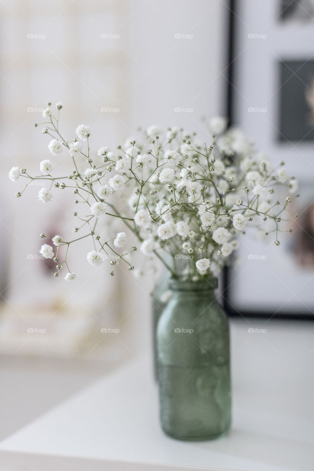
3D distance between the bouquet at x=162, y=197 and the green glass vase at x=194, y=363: 11.3 centimetres
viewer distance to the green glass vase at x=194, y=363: 44.8 centimetres
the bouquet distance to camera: 45.6 centimetres
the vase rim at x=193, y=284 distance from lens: 45.2 centimetres
